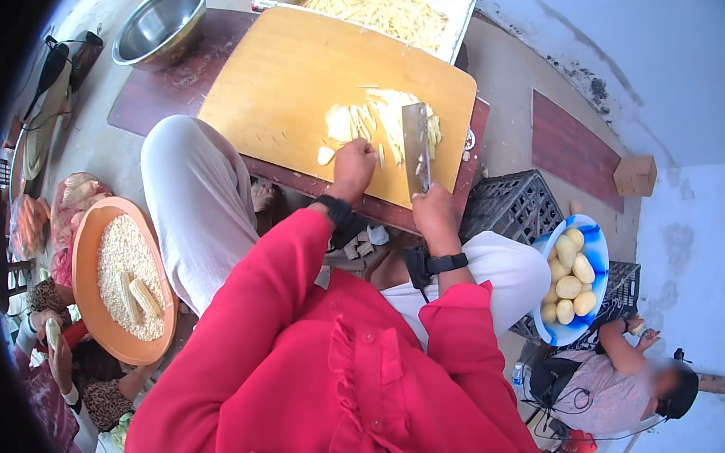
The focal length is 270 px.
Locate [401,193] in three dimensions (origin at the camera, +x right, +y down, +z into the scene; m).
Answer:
(0.080, -0.069, 0.547)

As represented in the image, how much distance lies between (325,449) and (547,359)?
99.2cm

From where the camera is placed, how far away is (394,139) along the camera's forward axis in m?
0.535

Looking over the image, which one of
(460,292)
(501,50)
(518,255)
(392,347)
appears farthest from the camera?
(501,50)

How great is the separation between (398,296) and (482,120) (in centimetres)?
49.5

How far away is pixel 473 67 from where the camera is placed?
2.907 ft

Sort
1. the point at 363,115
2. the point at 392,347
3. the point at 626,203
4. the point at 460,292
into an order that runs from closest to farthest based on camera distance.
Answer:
the point at 392,347, the point at 460,292, the point at 363,115, the point at 626,203

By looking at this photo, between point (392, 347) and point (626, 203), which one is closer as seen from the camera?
point (392, 347)

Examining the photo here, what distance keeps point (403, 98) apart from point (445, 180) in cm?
20.8

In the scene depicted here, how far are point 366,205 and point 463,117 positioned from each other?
32.4cm

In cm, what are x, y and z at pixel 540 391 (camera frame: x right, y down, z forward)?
(63.7, 62.5, 67.9)

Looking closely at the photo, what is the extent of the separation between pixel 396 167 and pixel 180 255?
1.426ft

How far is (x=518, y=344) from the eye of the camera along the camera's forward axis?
0.951 m

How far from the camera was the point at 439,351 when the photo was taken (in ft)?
1.211

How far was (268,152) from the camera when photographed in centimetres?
50.0

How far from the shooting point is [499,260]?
16.32 inches

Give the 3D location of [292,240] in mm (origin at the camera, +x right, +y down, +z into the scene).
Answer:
(-91, 17, 337)

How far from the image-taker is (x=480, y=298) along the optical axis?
362 mm

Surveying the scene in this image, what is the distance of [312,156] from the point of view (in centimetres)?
51.8

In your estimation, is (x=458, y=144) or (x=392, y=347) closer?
(x=392, y=347)

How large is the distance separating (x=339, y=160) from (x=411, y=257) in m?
0.208

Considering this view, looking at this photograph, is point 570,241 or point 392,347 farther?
point 570,241

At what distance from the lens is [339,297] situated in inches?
15.03
